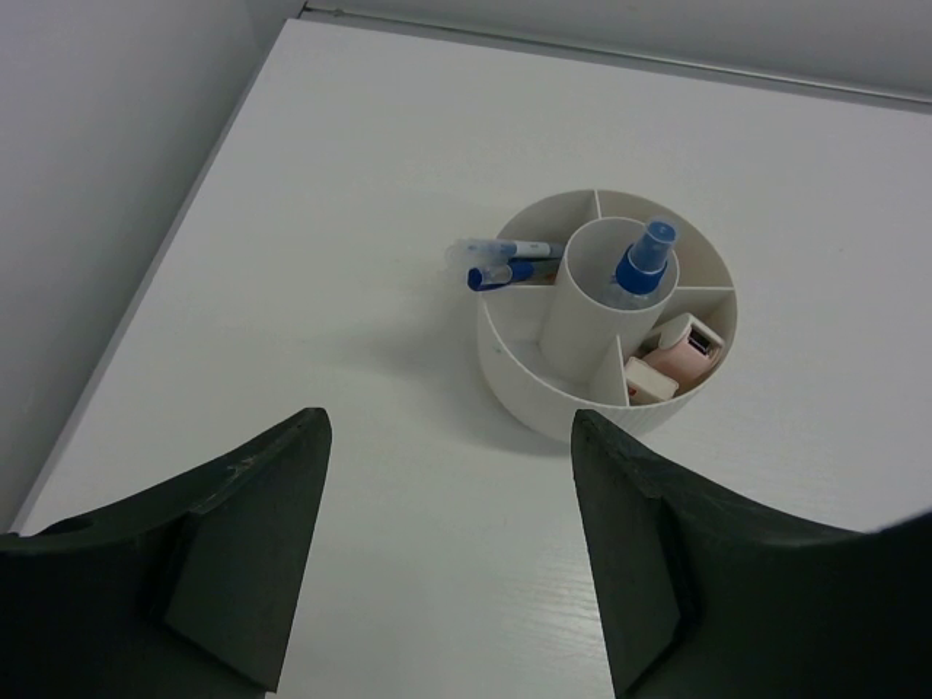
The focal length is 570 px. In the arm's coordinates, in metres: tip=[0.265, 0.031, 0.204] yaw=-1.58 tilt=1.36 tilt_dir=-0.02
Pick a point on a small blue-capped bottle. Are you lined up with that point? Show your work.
Small blue-capped bottle: at (632, 290)
Going straight down, the gripper lands at: (450, 548)
Offset right in the picture ≈ 0.093 m
Offset up in the picture ≈ 0.111 m
Picture right, in the arm's axes = (cos(yaw), sin(yaw)) = (cos(-1.58), sin(-1.58)) = (-0.009, -1.000)
Picture up, in the arm's axes = (-sin(yaw), cos(yaw)) = (1.000, -0.009)
Move = offset right × picture right + offset up × picture up = 0.093 × (-0.009, -1.000) + 0.111 × (1.000, -0.009) = (0.110, -0.094) m
Target = tip + move = (0.265, 0.031) + (0.110, -0.094) = (0.375, -0.063) m
Length of the move = √(0.110² + (-0.094)²) = 0.145 m
Lined up (within 0.02 m)? 0.145 ≥ 0.02, so no
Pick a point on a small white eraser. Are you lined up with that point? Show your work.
Small white eraser: at (648, 386)
Going straight down, the gripper lands at: (450, 548)
Offset right in the picture ≈ 0.108 m
Offset up in the picture ≈ 0.073 m
Picture right, in the arm's axes = (cos(yaw), sin(yaw)) = (cos(-1.58), sin(-1.58)) = (-0.009, -1.000)
Picture up, in the arm's axes = (-sin(yaw), cos(yaw)) = (1.000, -0.009)
Move = offset right × picture right + offset up × picture up = 0.108 × (-0.009, -1.000) + 0.073 × (1.000, -0.009) = (0.072, -0.109) m
Target = tip + move = (0.265, 0.031) + (0.072, -0.109) = (0.337, -0.078) m
Length of the move = √(0.072² + (-0.109)²) = 0.131 m
Lined up (within 0.02 m)? 0.131 ≥ 0.02, so no
